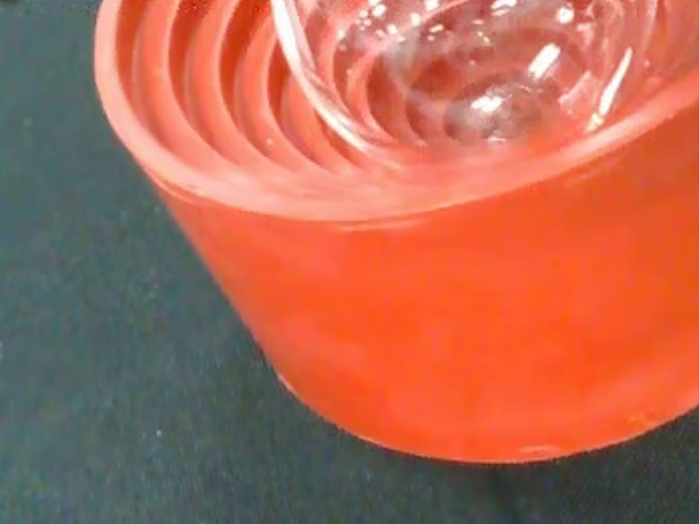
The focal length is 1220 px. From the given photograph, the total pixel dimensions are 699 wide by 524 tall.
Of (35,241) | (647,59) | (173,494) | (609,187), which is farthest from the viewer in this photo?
(35,241)

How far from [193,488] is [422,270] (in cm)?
6.2

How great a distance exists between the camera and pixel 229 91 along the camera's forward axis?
167 millimetres

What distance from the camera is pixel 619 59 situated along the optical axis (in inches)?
5.95

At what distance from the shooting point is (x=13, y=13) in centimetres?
28.1

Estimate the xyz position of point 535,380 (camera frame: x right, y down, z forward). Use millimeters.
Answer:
(23, 14, 148)

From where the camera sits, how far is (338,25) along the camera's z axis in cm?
16.0

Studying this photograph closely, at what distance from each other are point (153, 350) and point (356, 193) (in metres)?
0.08

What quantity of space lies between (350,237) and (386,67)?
0.04m

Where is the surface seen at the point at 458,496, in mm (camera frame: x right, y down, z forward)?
(14, 31, 161)

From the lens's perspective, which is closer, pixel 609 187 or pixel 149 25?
pixel 609 187

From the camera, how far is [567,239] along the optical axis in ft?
0.43

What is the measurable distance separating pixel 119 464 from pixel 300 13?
0.07m

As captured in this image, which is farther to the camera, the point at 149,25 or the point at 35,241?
the point at 35,241

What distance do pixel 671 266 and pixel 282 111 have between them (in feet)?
0.19

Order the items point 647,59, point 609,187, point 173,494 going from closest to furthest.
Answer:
1. point 609,187
2. point 647,59
3. point 173,494

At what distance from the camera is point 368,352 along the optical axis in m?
0.15

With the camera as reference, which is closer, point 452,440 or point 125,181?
point 452,440

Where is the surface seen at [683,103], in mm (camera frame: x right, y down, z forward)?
(34, -16, 125)

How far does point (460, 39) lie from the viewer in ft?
0.52

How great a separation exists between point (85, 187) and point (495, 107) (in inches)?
3.97

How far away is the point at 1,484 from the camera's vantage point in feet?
0.62

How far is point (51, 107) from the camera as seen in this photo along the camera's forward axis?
0.25 metres
